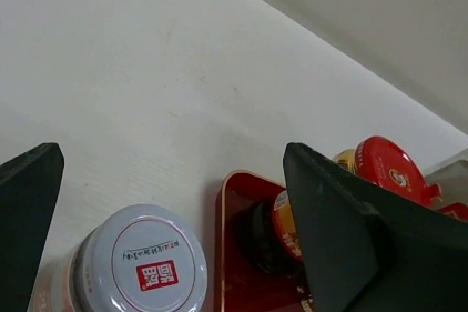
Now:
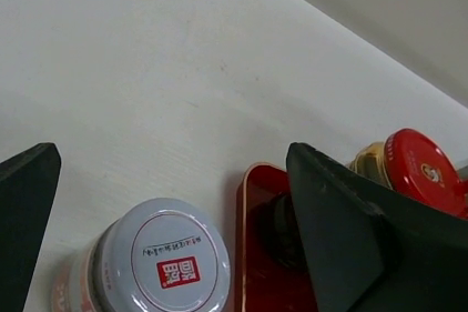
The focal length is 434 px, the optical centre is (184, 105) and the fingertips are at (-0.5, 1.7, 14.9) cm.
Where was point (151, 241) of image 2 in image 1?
[131, 246]
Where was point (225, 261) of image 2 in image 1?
[203, 264]
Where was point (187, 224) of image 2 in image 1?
[166, 229]
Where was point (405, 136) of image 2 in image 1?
[374, 143]
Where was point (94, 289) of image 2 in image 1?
[76, 294]
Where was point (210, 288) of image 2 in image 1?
[187, 290]
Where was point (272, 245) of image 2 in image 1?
[250, 251]
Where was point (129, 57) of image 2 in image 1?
[108, 68]
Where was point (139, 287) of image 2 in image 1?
[119, 290]
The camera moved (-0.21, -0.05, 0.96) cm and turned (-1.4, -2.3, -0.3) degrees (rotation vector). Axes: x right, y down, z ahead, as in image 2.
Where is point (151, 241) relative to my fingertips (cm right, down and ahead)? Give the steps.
In image 1: (131, 246)
Lens distortion: small
Corrected for the turn = (131, 246) rotated by (1.4, 2.3, 0.3) degrees = (148, 234)
Parallax in y = 234 - 241 = -7 px, too small to triangulate
Depth: about 19.3 cm
Right of the camera = (x - centre x) * depth / focal length = (151 - 184) * 19.3 / 434 = -1.5 cm
Down from the camera = (y - centre y) * depth / focal length = (241 - 105) * 19.3 / 434 = 6.0 cm
Offset = (right, down, depth) - fingertips = (-1.5, 6.0, 19.3) - (-0.5, 1.7, 14.9) = (-1.0, 4.3, 4.4) cm
Would closing now pinch that exact spot? no
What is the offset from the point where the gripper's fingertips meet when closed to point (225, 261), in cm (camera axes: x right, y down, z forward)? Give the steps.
In image 1: (203, 264)
Lens distortion: small
Corrected for the turn = (203, 264) rotated by (1.4, 2.3, 0.3) degrees = (219, 253)
Parallax in y = 253 - 261 = -8 px, too small to triangulate
Depth: about 21.0 cm
Right of the camera = (x - centre x) * depth / focal length = (225 - 184) * 21.0 / 434 = 2.0 cm
Down from the camera = (y - centre y) * depth / focal length = (261 - 105) * 21.0 / 434 = 7.5 cm
Offset = (right, down, depth) - fingertips = (2.0, 7.5, 21.0) - (-0.5, 1.7, 14.9) = (2.5, 5.8, 6.1) cm
Would closing now pinch that exact spot? no
